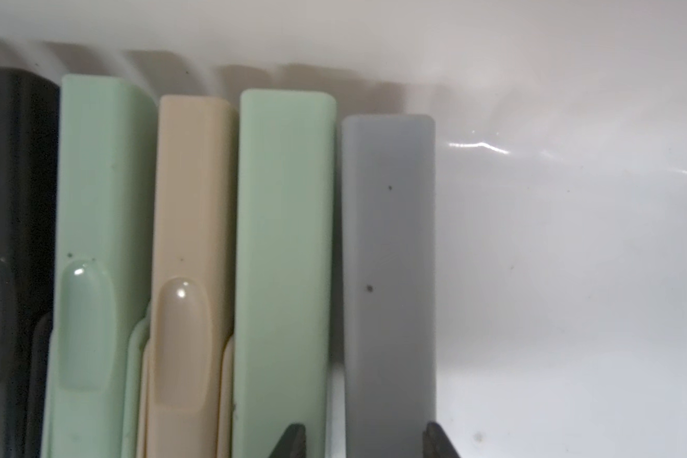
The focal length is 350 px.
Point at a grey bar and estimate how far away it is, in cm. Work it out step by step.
Pixel: (387, 146)
Endpoints: (345, 338), (434, 337)
Size in pixels = sqrt((434 - 345)^2 + (338 - 337)^2) = 89 px
Real size: about 2.5 cm
Depth = focal length * real size / size in pixels = 350 * 2.5 / 89 = 9.8 cm
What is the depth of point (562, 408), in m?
0.131
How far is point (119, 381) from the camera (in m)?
0.100
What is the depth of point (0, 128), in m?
0.097
